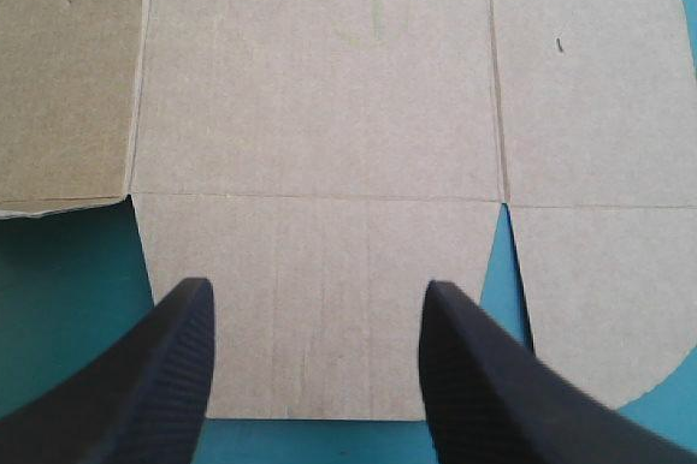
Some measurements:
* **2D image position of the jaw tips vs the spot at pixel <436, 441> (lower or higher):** Higher.
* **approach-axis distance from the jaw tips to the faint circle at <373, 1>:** 0.23 meters.
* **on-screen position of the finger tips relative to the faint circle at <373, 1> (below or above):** Below.
